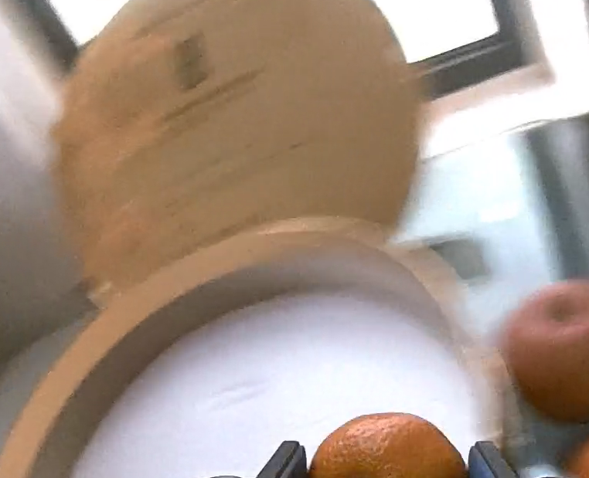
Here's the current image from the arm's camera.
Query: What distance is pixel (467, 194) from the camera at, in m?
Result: 0.488 metres
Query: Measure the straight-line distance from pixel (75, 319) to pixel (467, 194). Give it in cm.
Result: 42.4 centimetres
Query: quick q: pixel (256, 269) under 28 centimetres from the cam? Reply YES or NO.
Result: NO
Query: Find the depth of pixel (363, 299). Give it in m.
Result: 0.395 metres
